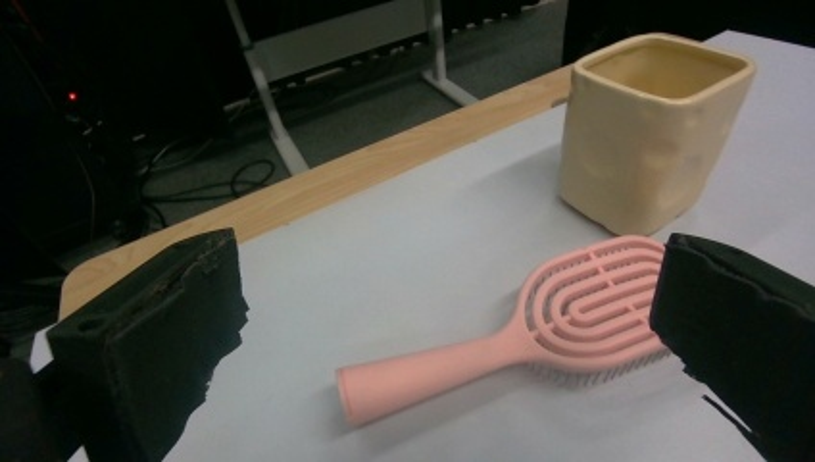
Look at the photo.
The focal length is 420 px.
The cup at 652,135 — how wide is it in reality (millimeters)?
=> about 109 mm
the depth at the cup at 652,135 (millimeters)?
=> about 241 mm
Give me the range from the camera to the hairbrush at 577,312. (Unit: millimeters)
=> about 230 mm
